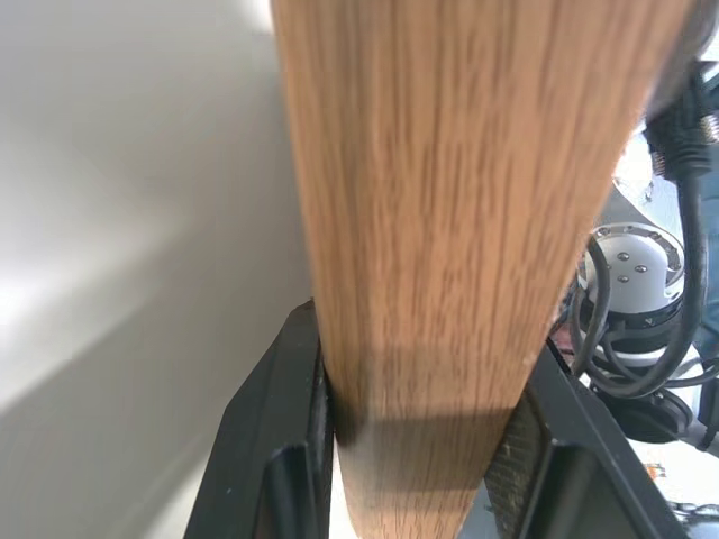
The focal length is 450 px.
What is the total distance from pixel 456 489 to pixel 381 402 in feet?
0.097

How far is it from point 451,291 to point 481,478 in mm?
42

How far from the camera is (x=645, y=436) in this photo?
11.66 inches

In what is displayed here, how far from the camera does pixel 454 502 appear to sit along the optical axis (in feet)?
0.266

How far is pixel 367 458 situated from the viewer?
71 mm

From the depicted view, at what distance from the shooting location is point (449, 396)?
0.061 meters

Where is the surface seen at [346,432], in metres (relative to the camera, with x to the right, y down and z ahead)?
(-0.002, 0.026, 0.070)

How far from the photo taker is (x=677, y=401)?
28.3 centimetres

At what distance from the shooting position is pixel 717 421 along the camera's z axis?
10.97 inches

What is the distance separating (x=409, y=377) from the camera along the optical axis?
0.058 m

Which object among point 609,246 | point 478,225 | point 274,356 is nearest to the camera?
point 478,225

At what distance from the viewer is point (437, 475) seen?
2.89 inches

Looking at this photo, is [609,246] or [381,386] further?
[609,246]

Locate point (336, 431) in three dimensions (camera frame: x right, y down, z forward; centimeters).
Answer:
(-0.4, 2.7, 7.5)

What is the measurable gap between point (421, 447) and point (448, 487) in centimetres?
1.6

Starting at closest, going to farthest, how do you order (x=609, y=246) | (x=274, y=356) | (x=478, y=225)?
(x=478, y=225) → (x=274, y=356) → (x=609, y=246)

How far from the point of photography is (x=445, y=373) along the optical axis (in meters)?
0.058

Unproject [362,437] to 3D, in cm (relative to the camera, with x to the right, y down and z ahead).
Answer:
(0.0, 2.5, 6.7)

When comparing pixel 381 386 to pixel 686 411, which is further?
pixel 686 411

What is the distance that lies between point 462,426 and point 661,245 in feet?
0.743

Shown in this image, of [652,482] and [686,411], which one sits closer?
[652,482]

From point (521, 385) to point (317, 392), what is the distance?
0.029 metres

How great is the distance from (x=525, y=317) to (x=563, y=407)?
1.7cm
